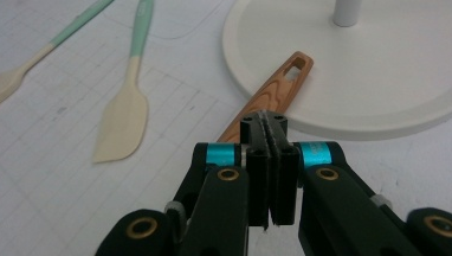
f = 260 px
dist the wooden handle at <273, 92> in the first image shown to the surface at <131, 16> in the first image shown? 8.5 in
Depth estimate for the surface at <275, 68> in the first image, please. 7.6 in
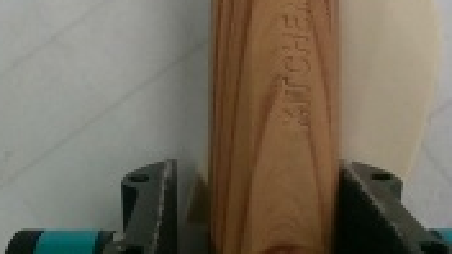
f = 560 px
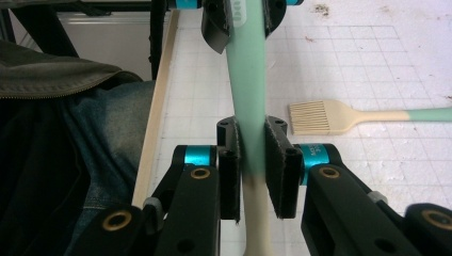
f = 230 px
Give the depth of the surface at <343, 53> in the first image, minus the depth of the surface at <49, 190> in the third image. -1.8 in
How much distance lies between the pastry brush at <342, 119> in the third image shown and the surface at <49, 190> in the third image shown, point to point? 11.2 in
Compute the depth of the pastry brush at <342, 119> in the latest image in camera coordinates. 7.5 in
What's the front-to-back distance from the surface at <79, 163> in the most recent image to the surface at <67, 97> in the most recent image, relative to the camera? 1.9 in
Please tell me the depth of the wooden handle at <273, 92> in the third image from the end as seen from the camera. 6.4 in
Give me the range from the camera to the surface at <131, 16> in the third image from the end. 11.5 in
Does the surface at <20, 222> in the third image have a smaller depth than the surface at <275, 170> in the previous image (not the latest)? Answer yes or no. no
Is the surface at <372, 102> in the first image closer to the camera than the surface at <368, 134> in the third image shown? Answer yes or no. yes
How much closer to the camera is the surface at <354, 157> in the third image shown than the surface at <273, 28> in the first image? 1.3 in
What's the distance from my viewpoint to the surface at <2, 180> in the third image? 8.1 in
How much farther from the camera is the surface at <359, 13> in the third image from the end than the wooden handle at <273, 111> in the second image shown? 4.4 in
